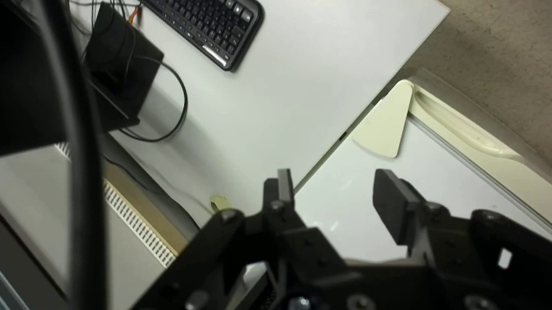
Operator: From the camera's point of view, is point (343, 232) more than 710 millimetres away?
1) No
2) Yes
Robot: 1
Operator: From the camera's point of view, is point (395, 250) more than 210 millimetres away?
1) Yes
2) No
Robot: 1
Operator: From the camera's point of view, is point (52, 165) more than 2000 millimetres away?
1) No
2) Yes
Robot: 1
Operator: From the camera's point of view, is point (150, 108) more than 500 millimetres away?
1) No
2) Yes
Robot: 2
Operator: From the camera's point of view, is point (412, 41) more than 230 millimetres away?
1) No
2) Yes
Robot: 2
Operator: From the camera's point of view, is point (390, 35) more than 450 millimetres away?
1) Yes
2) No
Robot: 1
